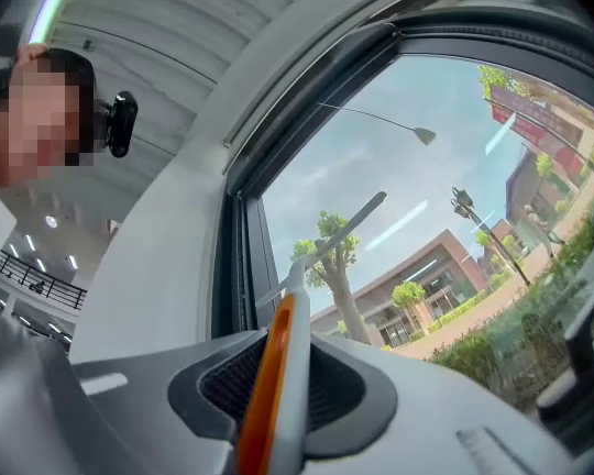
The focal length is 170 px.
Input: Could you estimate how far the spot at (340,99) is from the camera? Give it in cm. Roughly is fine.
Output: 42 centimetres.
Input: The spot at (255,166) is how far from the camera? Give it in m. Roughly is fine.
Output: 0.55 metres.
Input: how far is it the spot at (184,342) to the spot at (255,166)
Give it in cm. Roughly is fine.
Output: 54 centimetres.
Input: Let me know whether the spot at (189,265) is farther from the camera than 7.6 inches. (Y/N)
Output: Y.
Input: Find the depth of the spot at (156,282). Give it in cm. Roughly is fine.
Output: 27 centimetres.
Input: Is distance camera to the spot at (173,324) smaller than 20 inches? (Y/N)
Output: Y.
